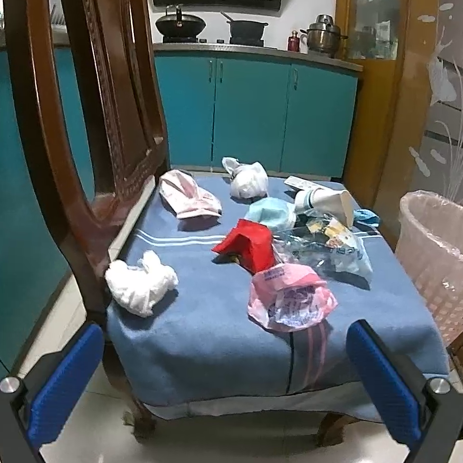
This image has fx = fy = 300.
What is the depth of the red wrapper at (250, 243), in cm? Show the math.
Actual span ≈ 5.9 cm
Opposite edges: (239, 264), (262, 224)
Apparent span = √((262 − 239)² + (264 − 224)²) = 46 px
Distance = focal length × actual span / apparent span = 300 × 5.9 / 46 = 38.5 cm
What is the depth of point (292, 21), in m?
1.659
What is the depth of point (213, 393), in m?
0.310
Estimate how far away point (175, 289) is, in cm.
34.1
